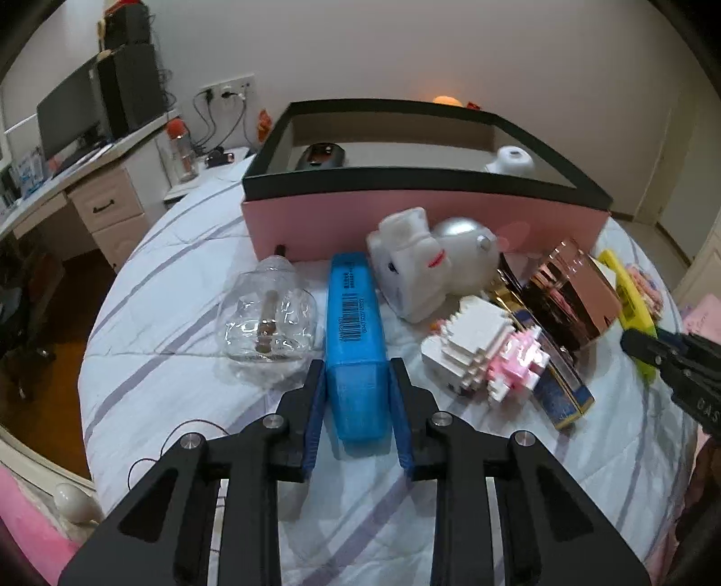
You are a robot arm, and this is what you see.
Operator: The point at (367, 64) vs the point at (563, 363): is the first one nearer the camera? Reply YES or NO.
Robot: NO
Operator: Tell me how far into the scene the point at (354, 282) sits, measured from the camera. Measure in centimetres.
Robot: 14.1 cm
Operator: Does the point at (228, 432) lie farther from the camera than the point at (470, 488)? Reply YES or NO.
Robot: YES
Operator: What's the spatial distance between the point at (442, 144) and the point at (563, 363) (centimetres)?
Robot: 30.8 cm
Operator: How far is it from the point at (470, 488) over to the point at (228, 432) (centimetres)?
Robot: 9.3 cm
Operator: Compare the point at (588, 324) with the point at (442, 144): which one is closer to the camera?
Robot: the point at (588, 324)
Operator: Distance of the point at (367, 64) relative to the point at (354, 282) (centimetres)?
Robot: 121.0 cm
